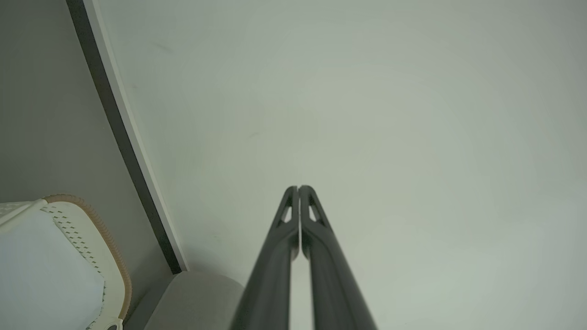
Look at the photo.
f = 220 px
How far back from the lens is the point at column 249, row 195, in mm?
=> 669 mm
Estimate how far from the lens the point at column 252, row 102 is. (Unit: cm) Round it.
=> 54 cm
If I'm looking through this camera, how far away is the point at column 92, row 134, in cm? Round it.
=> 52 cm
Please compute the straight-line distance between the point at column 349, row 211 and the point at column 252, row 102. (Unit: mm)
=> 420 mm
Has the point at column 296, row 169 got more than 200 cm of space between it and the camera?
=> no
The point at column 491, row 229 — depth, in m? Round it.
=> 0.70 m
